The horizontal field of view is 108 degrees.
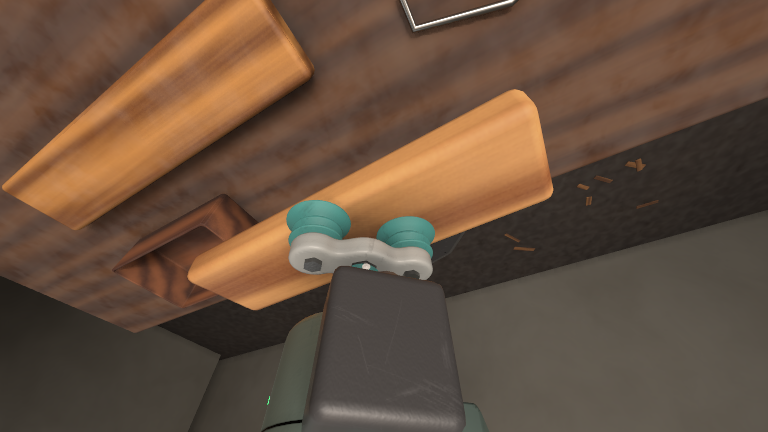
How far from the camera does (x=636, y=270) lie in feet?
5.064

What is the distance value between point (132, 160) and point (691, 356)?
1987 millimetres

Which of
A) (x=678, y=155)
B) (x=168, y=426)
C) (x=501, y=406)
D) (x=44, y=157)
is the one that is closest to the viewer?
(x=44, y=157)

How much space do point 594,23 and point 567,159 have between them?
0.524 ft

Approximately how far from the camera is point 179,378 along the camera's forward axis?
232.4 cm

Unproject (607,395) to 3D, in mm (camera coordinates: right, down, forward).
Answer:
(1006, 808, 1271)

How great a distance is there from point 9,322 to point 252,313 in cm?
130.9

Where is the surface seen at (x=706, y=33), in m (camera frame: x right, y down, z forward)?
(0.330, -0.187, 0.289)

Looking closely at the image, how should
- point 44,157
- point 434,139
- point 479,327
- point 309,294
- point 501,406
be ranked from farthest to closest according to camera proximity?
point 309,294 > point 479,327 > point 501,406 > point 44,157 > point 434,139

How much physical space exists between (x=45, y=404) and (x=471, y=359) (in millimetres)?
2540

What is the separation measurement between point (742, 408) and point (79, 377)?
3.441 metres

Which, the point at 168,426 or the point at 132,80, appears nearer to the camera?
the point at 132,80

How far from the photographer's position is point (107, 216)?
0.466 meters

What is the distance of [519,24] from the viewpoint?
0.285 metres

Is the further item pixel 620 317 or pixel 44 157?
pixel 620 317

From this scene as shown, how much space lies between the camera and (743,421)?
3.438 feet

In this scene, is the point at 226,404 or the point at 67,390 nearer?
the point at 67,390

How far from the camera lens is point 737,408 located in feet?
3.523

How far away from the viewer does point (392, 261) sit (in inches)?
5.25

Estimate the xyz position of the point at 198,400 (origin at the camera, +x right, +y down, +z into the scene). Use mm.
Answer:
(-1569, 1561, 2388)

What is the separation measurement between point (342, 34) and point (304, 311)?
2.142 metres

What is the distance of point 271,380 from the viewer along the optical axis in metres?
2.281

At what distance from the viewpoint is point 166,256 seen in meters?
0.525
